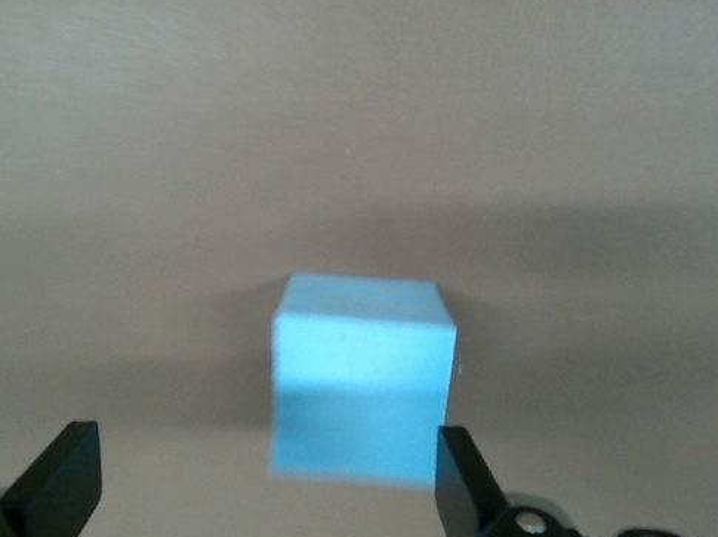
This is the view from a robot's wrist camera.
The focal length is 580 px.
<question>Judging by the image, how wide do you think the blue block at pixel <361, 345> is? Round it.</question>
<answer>~2in</answer>
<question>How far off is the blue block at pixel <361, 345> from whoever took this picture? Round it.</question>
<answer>~8in</answer>
